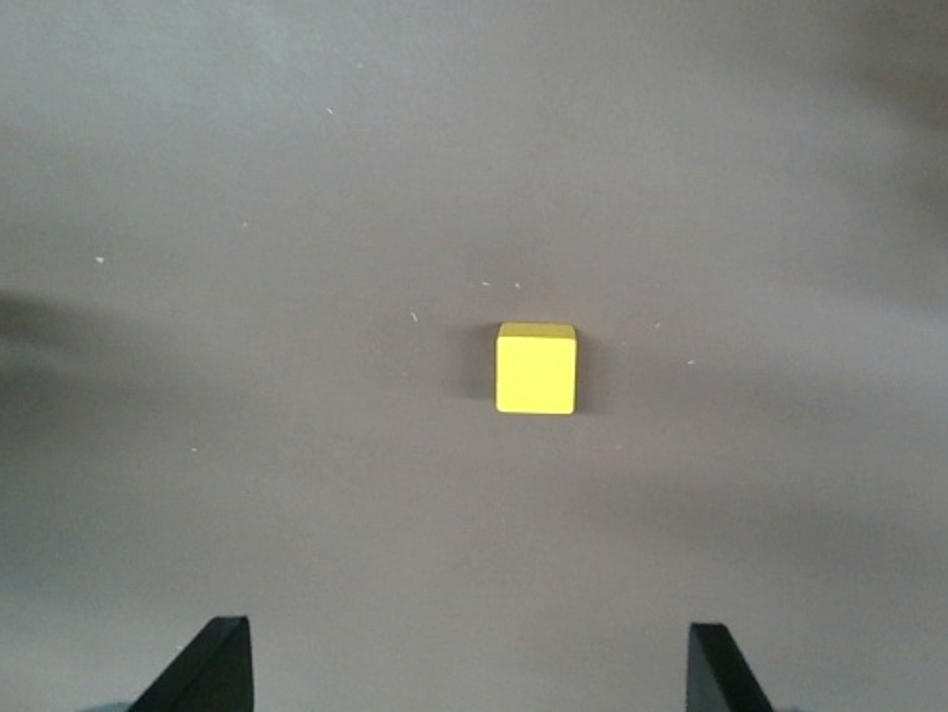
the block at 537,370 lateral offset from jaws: right by 0.021 meters
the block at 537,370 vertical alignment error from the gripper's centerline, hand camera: up by 0.024 meters
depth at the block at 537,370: 0.466 meters
